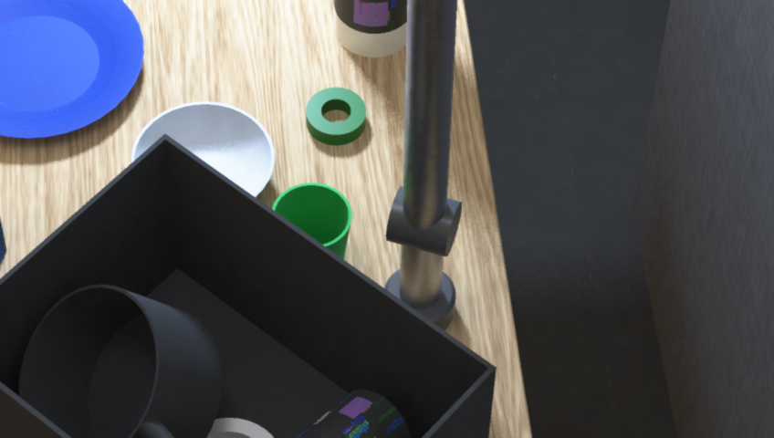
Pixel (128,196) is how far from the camera?
Answer: about 7.3 feet
Is pixel (708,83) nearer the camera than pixel (347,298), or is it the reverse?
Answer: pixel (347,298)
What's the distance to pixel (198,297) from the camera position?
Answer: about 7.8 feet
Which is the more distant of pixel (619,269) and pixel (99,46)?
Answer: pixel (619,269)
Looking at this photo, what's the depth of pixel (590,29)?
Answer: about 12.1 feet
